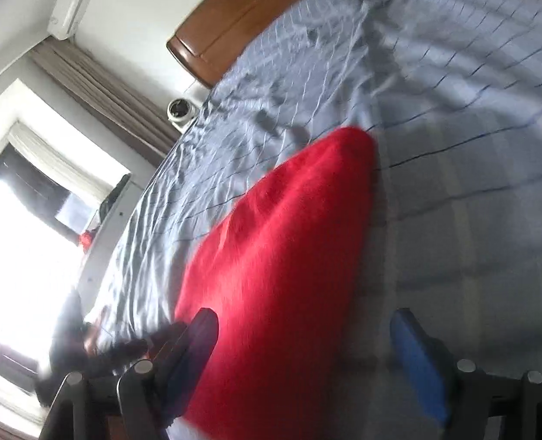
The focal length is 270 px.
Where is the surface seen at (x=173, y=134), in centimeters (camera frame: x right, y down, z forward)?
(-89.0, -77.6, 221.4)

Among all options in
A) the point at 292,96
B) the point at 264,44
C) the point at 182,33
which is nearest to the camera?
the point at 292,96

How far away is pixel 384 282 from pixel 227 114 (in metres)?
0.786

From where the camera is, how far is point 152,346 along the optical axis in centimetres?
22.1

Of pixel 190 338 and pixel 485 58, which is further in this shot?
pixel 485 58

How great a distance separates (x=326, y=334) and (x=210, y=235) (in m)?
0.162

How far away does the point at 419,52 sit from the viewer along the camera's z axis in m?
0.258

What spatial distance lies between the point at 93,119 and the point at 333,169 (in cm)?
252.6

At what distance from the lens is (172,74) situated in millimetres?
1799

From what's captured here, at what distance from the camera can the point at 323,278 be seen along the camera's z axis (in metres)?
0.139

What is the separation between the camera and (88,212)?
2.426 m

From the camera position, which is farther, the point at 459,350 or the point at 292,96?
the point at 292,96

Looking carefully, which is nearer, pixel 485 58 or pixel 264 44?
pixel 485 58

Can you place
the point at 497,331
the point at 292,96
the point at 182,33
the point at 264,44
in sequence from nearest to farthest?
1. the point at 497,331
2. the point at 292,96
3. the point at 264,44
4. the point at 182,33

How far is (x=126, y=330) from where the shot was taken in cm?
39.9

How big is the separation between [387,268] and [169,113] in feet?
7.069

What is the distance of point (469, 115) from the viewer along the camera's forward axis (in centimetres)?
15.5

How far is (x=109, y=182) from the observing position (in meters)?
2.288

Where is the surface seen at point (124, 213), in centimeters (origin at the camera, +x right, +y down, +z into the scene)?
(-122.0, -7.4, 197.2)

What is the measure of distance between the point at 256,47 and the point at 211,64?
612 mm

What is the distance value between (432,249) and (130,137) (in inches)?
97.29

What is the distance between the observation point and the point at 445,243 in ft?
0.404

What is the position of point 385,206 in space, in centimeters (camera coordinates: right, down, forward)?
(7.6, -1.0, 16.6)
